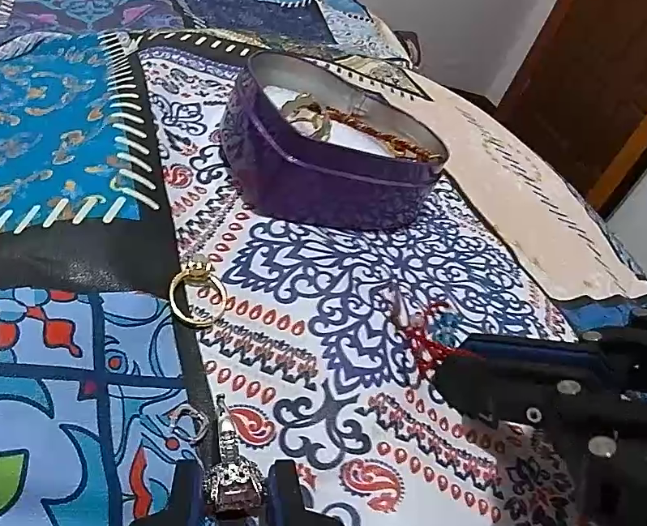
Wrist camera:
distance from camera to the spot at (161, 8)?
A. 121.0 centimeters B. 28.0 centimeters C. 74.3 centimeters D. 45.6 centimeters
D
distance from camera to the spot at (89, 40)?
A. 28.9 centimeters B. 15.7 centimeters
A
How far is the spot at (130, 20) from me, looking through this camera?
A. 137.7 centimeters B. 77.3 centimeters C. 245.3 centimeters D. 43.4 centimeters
D
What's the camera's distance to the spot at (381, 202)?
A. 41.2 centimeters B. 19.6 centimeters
B
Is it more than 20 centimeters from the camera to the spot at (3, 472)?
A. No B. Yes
A
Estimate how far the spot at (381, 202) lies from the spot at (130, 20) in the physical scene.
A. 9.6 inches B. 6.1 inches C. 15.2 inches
C
